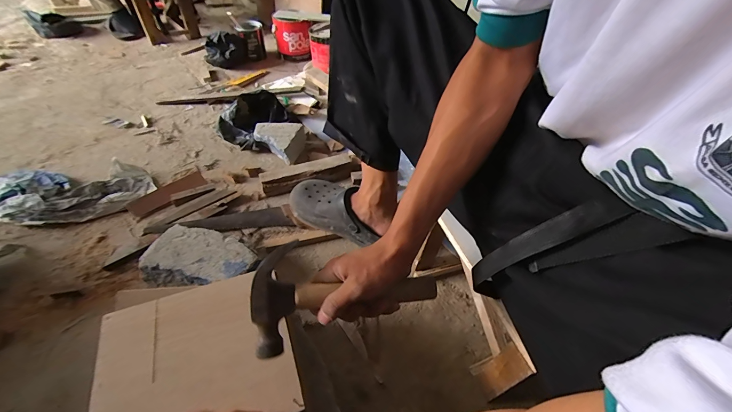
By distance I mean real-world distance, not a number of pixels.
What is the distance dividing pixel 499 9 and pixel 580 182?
0.175 metres

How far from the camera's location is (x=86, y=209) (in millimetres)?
718

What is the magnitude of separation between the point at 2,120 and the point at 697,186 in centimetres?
149.6

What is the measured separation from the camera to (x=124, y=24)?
1435 millimetres

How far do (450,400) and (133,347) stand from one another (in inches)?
18.30

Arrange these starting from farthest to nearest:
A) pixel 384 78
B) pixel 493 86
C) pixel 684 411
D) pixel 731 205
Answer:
pixel 384 78
pixel 493 86
pixel 731 205
pixel 684 411

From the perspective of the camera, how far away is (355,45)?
0.498m

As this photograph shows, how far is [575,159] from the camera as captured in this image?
0.299 meters

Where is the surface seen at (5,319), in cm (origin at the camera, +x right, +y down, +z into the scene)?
(-64.1, 20.3, 56.5)

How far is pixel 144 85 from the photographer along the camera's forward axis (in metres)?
1.093

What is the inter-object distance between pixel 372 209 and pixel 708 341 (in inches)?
20.81

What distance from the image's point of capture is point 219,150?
917mm

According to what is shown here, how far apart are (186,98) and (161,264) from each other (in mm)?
704

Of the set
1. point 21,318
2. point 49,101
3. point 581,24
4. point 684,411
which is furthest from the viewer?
point 49,101

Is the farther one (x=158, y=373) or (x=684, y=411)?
(x=158, y=373)

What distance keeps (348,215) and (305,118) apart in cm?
48.3

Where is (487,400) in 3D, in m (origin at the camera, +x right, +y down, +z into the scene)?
(0.195, 0.313, 0.511)

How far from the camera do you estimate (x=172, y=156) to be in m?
0.888

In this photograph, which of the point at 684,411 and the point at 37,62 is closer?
the point at 684,411

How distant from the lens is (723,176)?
16.2cm

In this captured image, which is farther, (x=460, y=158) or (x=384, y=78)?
(x=384, y=78)

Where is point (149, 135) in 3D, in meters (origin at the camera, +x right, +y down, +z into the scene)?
(-0.641, -0.209, 0.939)

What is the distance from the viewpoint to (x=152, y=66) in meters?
1.194
